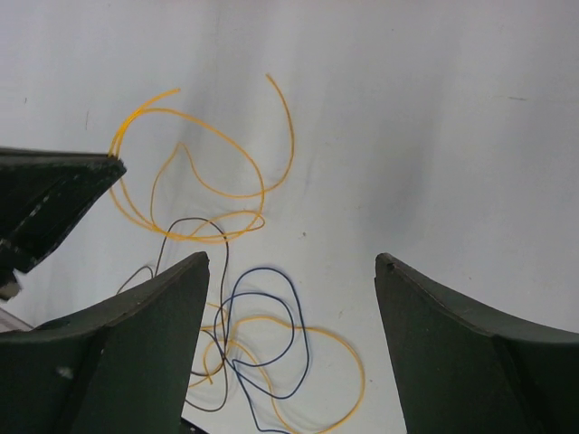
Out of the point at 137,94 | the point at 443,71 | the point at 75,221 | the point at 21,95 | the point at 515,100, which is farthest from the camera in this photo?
the point at 21,95

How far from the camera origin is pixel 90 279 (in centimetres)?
47.0

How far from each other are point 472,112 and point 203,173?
10.49 inches

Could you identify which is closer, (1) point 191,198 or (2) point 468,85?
(2) point 468,85

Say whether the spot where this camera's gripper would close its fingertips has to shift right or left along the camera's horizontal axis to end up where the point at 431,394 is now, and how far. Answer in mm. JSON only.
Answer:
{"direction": "right", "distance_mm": 36}

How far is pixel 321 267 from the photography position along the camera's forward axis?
33.3 cm

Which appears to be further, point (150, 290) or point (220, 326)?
point (220, 326)

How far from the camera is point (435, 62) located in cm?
28.6

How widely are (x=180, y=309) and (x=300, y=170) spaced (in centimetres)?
24.3

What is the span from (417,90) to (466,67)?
1.55 inches

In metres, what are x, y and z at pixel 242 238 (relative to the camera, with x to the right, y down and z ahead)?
(-0.053, 0.020, 0.368)

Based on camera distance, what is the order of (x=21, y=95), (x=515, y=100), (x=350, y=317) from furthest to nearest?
(x=21, y=95), (x=350, y=317), (x=515, y=100)

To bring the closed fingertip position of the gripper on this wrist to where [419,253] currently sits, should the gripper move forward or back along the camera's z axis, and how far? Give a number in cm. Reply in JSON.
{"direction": "forward", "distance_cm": 14.7}

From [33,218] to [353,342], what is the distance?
0.867ft

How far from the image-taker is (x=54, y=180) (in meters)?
0.21

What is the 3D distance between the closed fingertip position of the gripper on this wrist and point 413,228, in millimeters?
180

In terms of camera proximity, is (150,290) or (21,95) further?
(21,95)

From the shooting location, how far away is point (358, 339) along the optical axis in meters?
0.32

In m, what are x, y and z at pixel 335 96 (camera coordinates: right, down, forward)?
(0.038, -0.112, 0.322)

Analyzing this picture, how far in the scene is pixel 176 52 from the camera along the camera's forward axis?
397mm

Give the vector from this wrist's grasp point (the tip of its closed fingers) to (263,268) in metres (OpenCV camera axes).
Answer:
(-0.029, 0.033, 0.208)

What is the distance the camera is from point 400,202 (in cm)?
30.1

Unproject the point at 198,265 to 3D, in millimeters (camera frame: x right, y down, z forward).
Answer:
(-36, 17, 134)

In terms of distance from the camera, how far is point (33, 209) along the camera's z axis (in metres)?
0.21

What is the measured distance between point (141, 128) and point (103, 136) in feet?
0.22

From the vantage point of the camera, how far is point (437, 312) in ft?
0.28

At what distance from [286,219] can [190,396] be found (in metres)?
0.24
